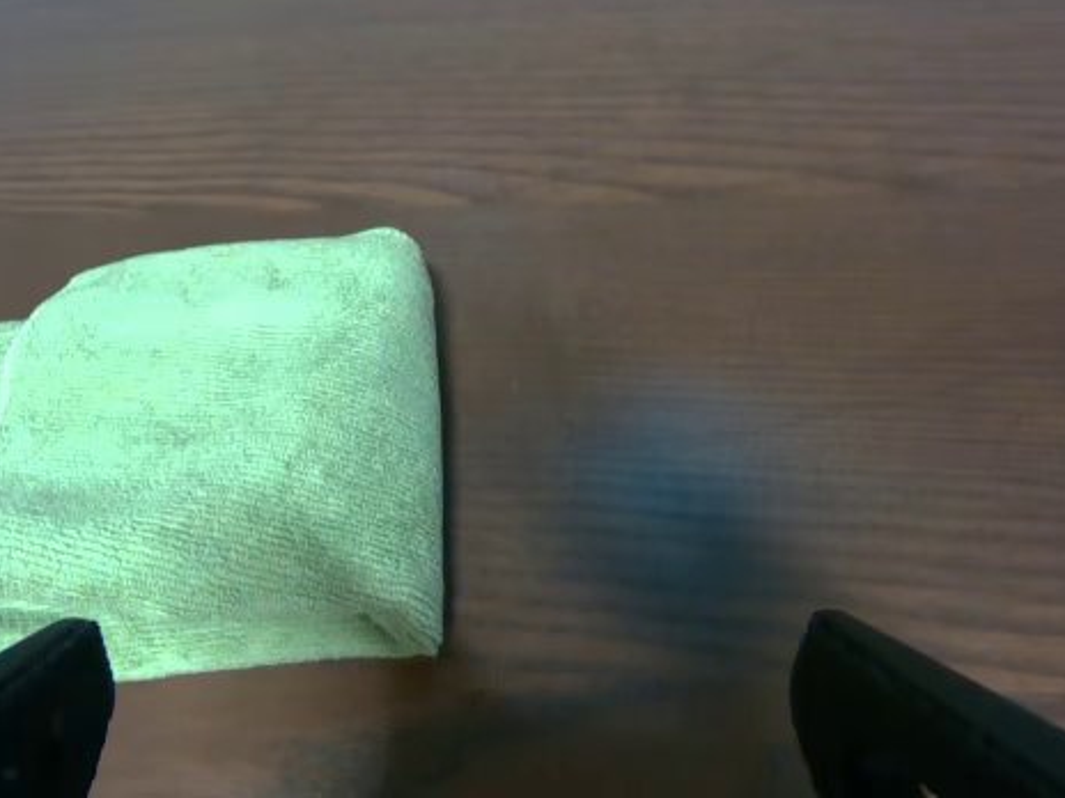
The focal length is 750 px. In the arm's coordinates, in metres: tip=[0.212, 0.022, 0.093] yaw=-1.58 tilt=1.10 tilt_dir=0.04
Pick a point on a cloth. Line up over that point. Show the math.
Cloth: at (173, 455)
Spot straight below the gripper: (471, 782)
Offset right in the image ≈ -0.076 m
Offset up in the image ≈ 0.072 m
Image right, in the arm's axes = (cos(yaw), sin(yaw)) = (cos(-1.58), sin(-1.58)) = (-0.009, -1.000)
Image up, in the arm's axes = (-sin(yaw), cos(yaw)) = (1.000, -0.009)
Move = offset right · image right + offset up · image up = -0.076 · (-0.009, -1.000) + 0.072 · (1.000, -0.009) = (0.073, 0.075) m
Target = tip + move = (0.212, 0.022) + (0.073, 0.075) = (0.285, 0.097) m
Length of the move = √(0.073² + 0.075²) = 0.105 m
Lined up to begin with (within 0.02 m)? 0.105 ≥ 0.02, so no
